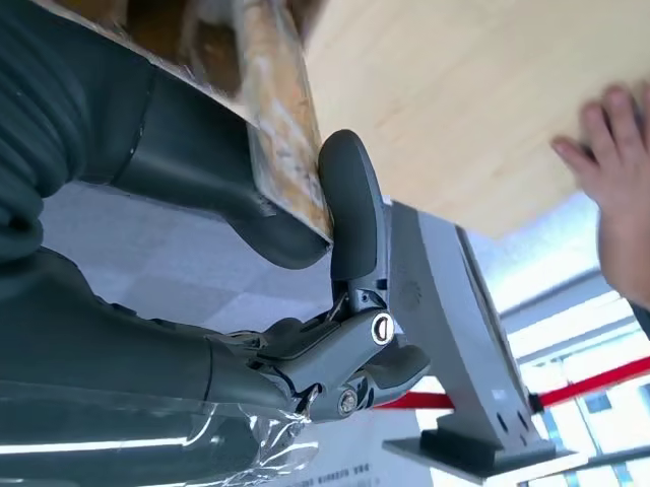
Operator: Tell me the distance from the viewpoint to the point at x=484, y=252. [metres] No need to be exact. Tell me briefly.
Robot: The estimated depth of the point at x=484, y=252 from the camera is 2.42 m.
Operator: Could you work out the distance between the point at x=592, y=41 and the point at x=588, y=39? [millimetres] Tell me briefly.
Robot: A string stretched from the point at x=592, y=41 to the point at x=588, y=39 would measure 5 mm.
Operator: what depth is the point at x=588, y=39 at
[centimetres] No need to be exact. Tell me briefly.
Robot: The range from the camera to the point at x=588, y=39 is 33 cm.
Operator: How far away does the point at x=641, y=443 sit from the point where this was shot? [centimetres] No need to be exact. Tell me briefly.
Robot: The z-distance from the camera to the point at x=641, y=443 is 289 cm.
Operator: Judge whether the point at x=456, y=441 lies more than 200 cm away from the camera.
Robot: no
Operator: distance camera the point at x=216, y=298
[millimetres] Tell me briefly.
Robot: The distance from the camera to the point at x=216, y=298 is 2233 mm.
